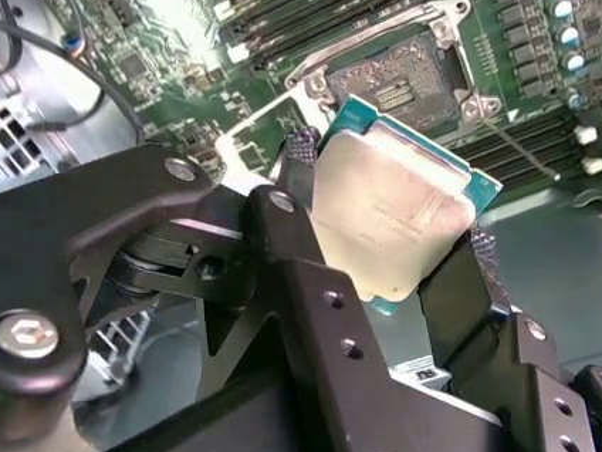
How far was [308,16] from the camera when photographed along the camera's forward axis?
28.6 cm

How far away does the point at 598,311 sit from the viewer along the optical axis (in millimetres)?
244

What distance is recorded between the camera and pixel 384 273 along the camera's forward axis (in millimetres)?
155

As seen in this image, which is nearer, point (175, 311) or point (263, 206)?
point (263, 206)

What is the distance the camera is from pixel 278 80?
0.31 metres

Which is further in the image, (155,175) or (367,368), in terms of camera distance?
(155,175)

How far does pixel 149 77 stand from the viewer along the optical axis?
12.36 inches

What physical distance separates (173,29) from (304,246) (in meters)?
0.24

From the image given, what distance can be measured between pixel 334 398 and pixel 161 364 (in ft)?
1.09

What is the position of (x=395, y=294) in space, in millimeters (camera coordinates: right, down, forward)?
(27, 20, 158)

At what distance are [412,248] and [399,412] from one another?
0.271 ft

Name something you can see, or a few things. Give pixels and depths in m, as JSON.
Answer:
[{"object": "cpu", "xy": [391, 216], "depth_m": 0.144}]

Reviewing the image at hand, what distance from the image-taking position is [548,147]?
312mm

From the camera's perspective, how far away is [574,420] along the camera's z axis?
0.09 meters

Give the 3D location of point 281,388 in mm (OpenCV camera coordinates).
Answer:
(-2, 21, 74)

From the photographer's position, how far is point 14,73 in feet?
1.09

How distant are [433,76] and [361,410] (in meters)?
0.26

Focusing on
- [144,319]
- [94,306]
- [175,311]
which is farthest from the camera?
[175,311]
